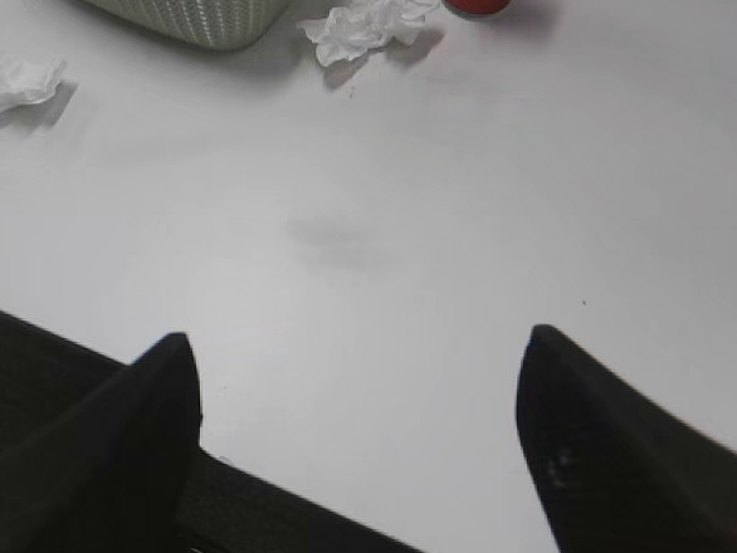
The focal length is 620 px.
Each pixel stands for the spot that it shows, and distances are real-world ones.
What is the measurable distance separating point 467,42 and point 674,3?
168 mm

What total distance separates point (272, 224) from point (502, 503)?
7.70 inches

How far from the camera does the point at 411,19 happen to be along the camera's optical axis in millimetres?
406

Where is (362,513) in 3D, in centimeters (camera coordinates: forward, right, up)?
(30.0, -0.3, -11.3)

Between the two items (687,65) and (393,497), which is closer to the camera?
(393,497)

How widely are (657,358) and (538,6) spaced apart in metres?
0.273

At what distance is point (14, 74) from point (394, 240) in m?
0.263

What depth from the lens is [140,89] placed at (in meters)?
0.402

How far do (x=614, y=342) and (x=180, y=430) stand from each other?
289 millimetres

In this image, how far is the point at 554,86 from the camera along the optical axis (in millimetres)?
422

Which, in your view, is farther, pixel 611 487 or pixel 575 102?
pixel 575 102

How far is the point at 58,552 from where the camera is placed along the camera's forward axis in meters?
0.069

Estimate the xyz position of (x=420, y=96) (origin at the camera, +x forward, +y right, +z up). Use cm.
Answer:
(41.2, 3.5, 12.2)

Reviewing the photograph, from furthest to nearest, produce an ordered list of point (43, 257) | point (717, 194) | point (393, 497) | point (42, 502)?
point (717, 194), point (43, 257), point (393, 497), point (42, 502)

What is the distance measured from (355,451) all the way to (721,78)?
362 mm

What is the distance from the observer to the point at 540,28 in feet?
1.460

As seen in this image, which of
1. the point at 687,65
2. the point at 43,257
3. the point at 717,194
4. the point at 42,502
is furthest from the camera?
the point at 687,65

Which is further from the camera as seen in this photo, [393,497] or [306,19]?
[306,19]

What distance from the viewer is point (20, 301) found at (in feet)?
1.107

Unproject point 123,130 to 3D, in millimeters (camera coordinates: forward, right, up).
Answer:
(388, -154, 93)

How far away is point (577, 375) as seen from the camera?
0.098 metres

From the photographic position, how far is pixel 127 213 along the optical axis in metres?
0.364

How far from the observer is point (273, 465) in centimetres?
30.7
